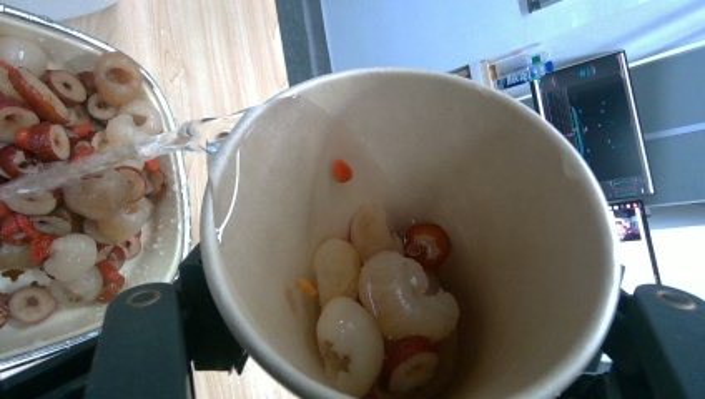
Measure how far the surface at (330, 50) and the tray at pixel (170, 243) are from each other. Reply in plain English.
Answer:
166 centimetres
Measure how far the surface at (142, 356) and the surface at (192, 78) are from each other. Reply in plain English.
Answer:
38 centimetres
Measure how far the surface at (37, 251) and the surface at (137, 354) are from each other. Reply in plain English.
Answer:
13 centimetres
